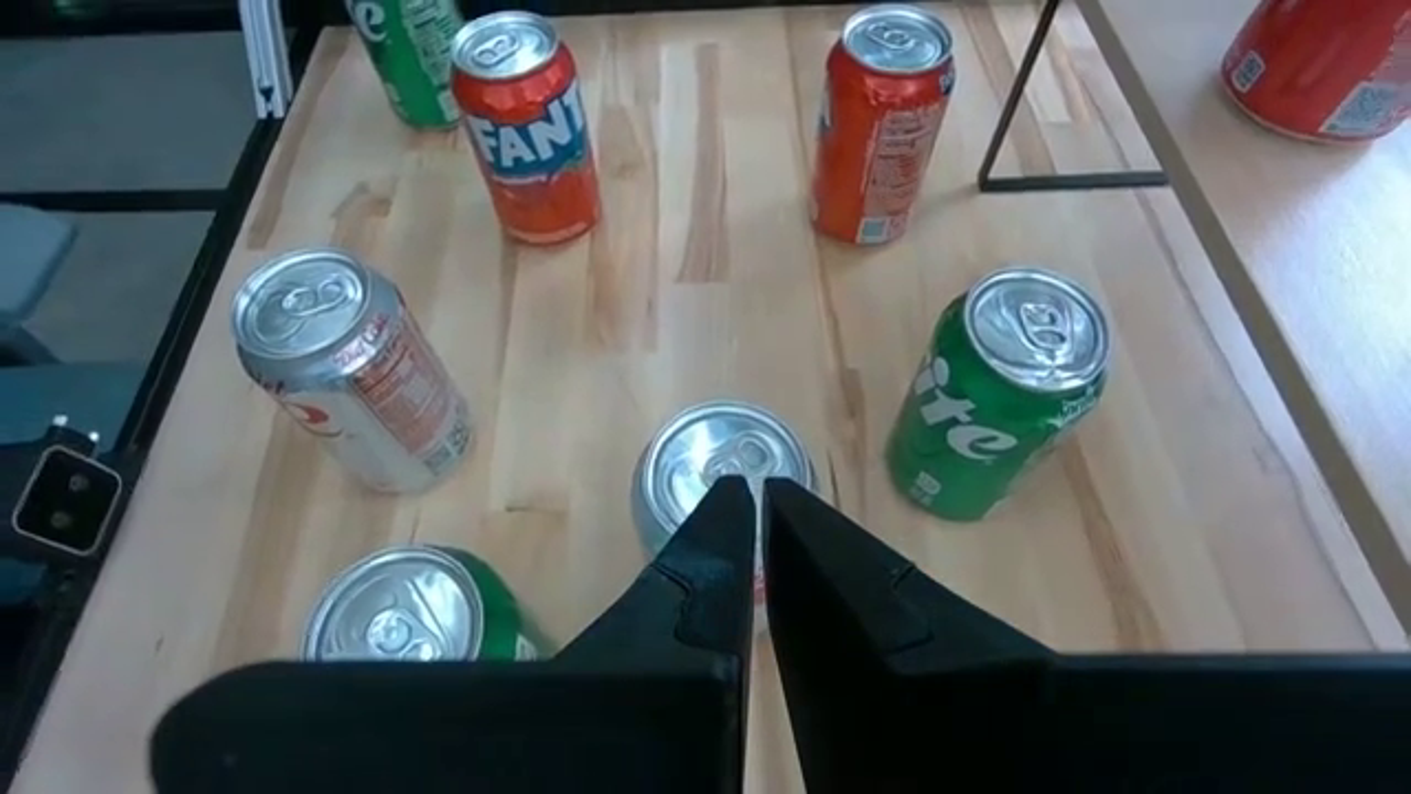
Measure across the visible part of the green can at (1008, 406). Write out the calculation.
Physical size: about 6.3 cm
Opposite edges: (932, 331), (1051, 449)
Size in the image = sqrt((1051 - 932)^2 + (449 - 331)^2) = 168 px
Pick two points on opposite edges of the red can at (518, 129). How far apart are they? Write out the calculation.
Physical size: about 6.2 cm
Opposite edges: (473, 145), (584, 108)
Size in the image = sqrt((584 - 473)^2 + (145 - 108)^2) = 117 px
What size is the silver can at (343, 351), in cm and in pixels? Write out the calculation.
Physical size: about 12.6 cm
Opposite edges: (257, 269), (458, 461)
Size in the image = sqrt((458 - 257)^2 + (461 - 269)^2) = 278 px
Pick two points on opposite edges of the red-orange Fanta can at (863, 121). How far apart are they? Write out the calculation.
Physical size: about 6.0 cm
Opposite edges: (822, 116), (938, 132)
Size in the image = sqrt((938 - 822)^2 + (132 - 116)^2) = 117 px
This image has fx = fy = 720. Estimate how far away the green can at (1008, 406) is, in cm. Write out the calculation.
Depth = focal length * physical size / size in the image = 720 * 6.3 / 168 = 27.0 cm
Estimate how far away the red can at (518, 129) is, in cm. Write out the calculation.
Depth = focal length * physical size / size in the image = 720 * 6.2 / 117 = 38.2 cm
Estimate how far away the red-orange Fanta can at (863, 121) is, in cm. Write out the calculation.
Depth = focal length * physical size / size in the image = 720 * 6.0 / 117 = 36.9 cm
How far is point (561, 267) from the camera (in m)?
0.44
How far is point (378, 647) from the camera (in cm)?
21.1
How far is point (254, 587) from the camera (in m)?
0.34
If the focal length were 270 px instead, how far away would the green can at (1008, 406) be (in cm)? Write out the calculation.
Depth = focal length * physical size / size in the image = 270 * 6.3 / 168 = 10.1 cm
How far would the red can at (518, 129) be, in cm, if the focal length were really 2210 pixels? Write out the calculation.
Depth = focal length * physical size / size in the image = 2210 * 6.2 / 117 = 117.1 cm
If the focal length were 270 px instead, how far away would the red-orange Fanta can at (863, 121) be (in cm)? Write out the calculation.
Depth = focal length * physical size / size in the image = 270 * 6.0 / 117 = 13.8 cm
